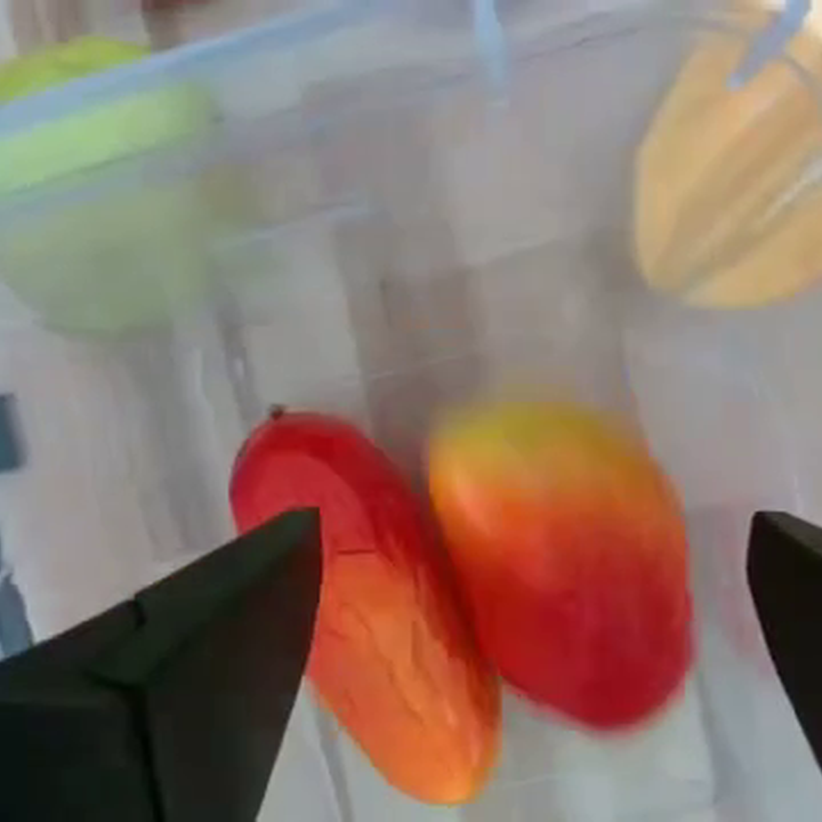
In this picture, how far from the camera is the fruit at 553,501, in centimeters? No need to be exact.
about 18 centimeters
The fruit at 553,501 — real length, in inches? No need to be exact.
about 4 inches
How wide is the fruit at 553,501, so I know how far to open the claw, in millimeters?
about 58 millimeters
